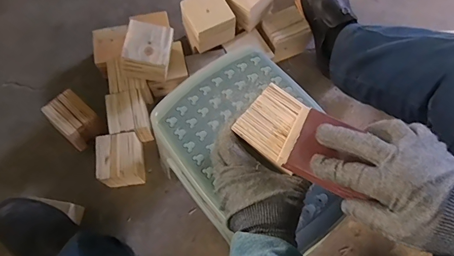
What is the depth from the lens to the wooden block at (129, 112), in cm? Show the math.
Edge pixels: (133, 89), (144, 142)
Physical size across the line of sight ≈ 12.4 cm
Apparent size = √((144 − 133)² + (142 − 89)²) = 54 px
Focal length ≈ 360 px
Distance = focal length × physical size ÷ apparent size = 360 × 12.4 ÷ 54 = 82.7 cm
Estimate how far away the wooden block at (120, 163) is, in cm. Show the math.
Edge pixels: (120, 133), (120, 187)
Physical size across the line of sight ≈ 11.9 cm
Apparent size = 187 − 133 = 54 px
Distance = focal length × physical size ÷ apparent size = 360 × 11.9 ÷ 54 = 79.3 cm
